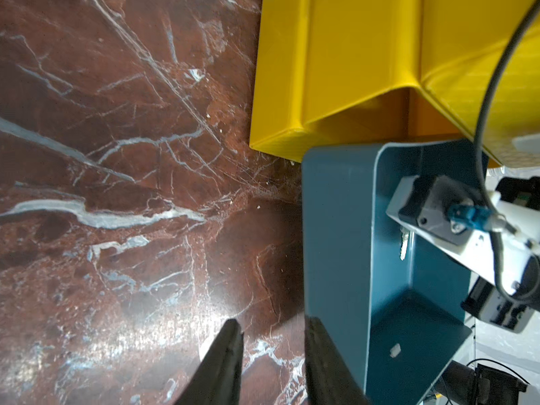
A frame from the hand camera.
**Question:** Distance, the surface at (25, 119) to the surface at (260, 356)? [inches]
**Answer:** 10.0

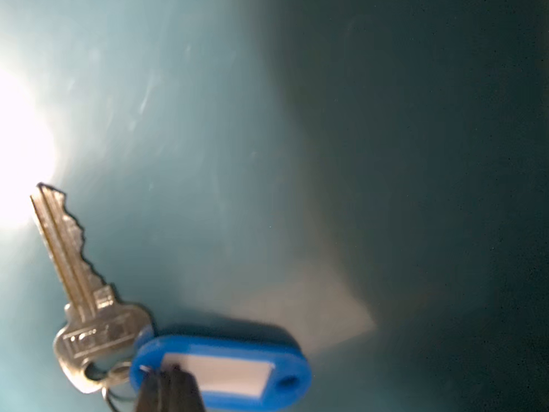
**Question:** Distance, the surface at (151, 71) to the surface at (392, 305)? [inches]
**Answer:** 3.3

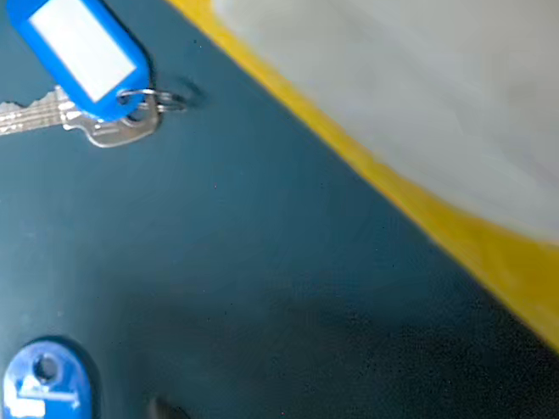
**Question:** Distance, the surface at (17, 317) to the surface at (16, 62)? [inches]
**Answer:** 2.5

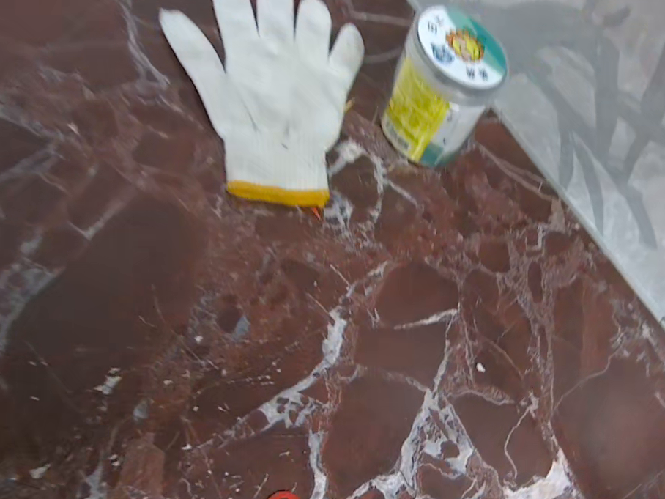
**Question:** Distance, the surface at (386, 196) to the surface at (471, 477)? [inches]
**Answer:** 8.6

